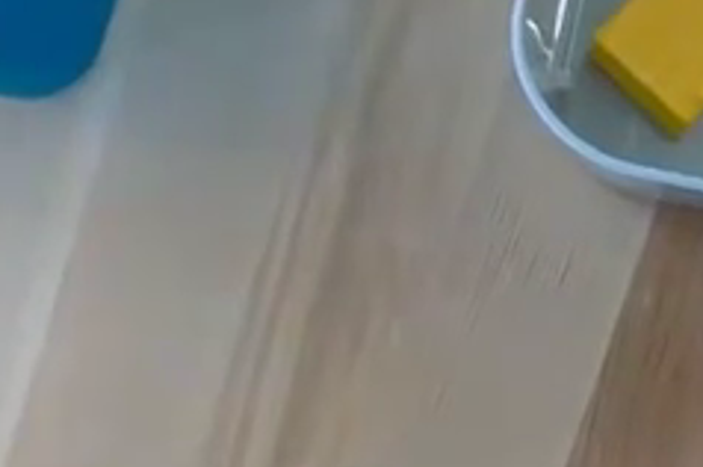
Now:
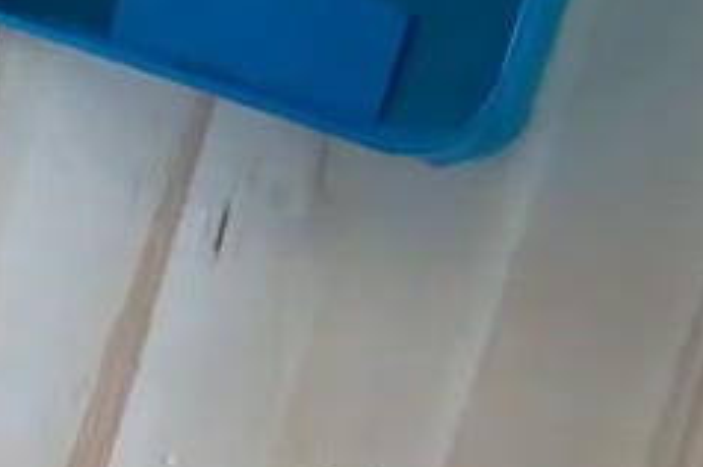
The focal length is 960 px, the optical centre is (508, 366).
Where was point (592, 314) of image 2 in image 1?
[162, 254]
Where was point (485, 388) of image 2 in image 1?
[60, 328]
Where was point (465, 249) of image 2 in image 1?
[37, 188]
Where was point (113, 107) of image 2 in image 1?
out of view
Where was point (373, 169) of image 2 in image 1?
out of view
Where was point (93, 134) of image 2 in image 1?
out of view
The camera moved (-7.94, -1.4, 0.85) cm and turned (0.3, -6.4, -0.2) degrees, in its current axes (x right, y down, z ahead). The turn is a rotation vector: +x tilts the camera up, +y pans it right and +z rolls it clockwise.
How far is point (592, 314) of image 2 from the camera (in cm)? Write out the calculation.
Match in image 1: (162, 254)
Lens distortion: small
Without the rotation = (162, 254) rotated by (-0.3, 6.4, 0.2) degrees = (279, 262)
Disparity in x = 279 - 592 = -313 px
Pixels from centre = 279 - 508 = -229 px
Depth = (focal length · move right - pixels from centre · move ahead) / disparity = (960 · (-7.94) - (-229) · 0.85) / (-313) = (-7622.4 - (-194.65)) / (-313) = -7427.75 / (-313) = 23.7 cm
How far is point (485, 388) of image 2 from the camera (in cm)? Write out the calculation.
Match in image 1: (60, 328)
Lens distortion: small
Without the rotation = (60, 328) rotated by (-0.3, 6.4, 0.2) degrees = (185, 333)
Disparity in x = 185 - 485 = -300 px
Pixels from centre = 185 - 508 = -323 px
Depth = (focal length · move right - pixels from centre · move ahead) / disparity = (960 · (-7.94) - (-323) · 0.85) / (-300) = (-7622.4 - (-274.55)) / (-300) = -7347.85 / (-300) = 24.5 cm
